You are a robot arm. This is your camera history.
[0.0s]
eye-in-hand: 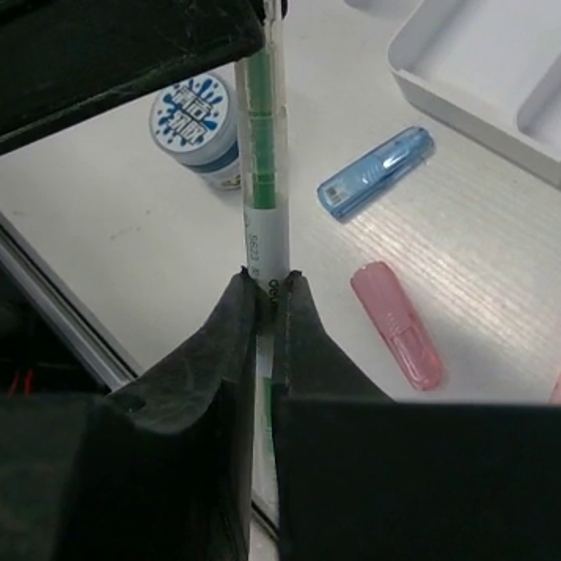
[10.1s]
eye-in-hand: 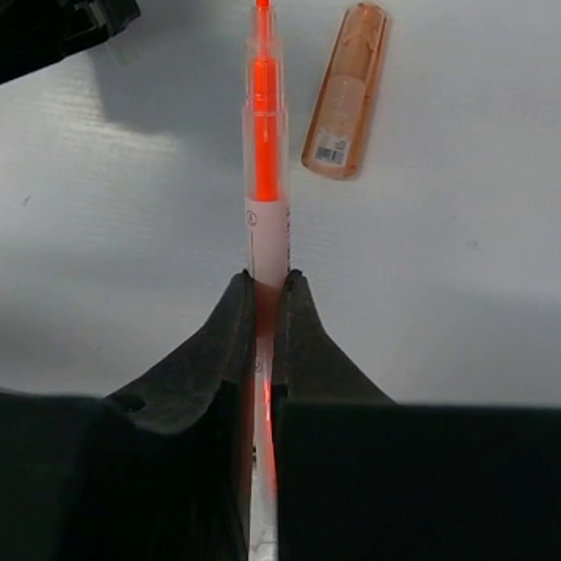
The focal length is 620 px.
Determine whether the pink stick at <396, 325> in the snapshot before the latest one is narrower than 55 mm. yes
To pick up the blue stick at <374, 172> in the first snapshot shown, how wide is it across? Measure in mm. about 28 mm
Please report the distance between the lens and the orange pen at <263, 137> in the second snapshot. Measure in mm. about 130 mm
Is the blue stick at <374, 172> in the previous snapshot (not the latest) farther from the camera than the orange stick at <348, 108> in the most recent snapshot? yes
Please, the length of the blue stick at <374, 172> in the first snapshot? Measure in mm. about 85 mm
